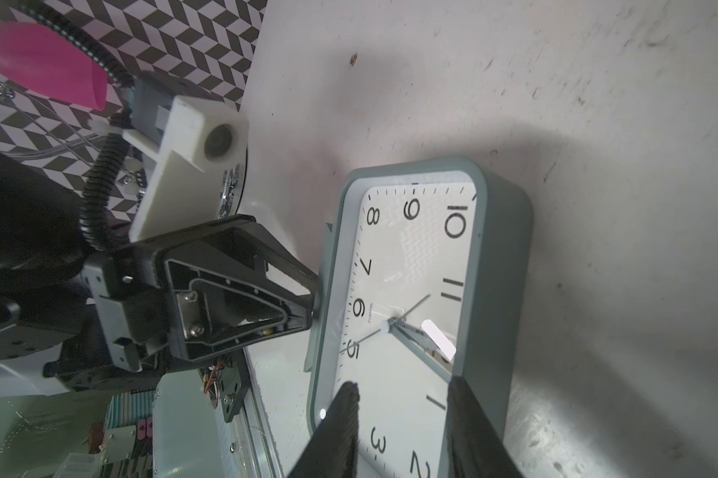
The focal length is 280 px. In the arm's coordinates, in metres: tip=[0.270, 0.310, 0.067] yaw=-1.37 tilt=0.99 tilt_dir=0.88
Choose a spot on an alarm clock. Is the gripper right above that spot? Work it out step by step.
Alarm clock: at (406, 279)
Spot straight below the gripper: (474, 373)
Offset right in the picture ≈ -0.020 m
Offset up in the picture ≈ 0.041 m
Picture right, in the arm's axes = (cos(yaw), sin(yaw)) = (cos(-1.37), sin(-1.37)) = (0.199, -0.980)
Picture up, in the arm's axes = (-sin(yaw), cos(yaw)) = (0.980, 0.199)
Move = offset right × picture right + offset up × picture up = -0.020 × (0.199, -0.980) + 0.041 × (0.980, 0.199) = (0.036, 0.028) m
Goal = tip + move = (0.270, 0.310) + (0.036, 0.028) = (0.306, 0.338) m
Length of the move = √(0.036² + 0.028²) = 0.046 m
Lined up (within 0.02 m)? 0.046 ≥ 0.02, so no
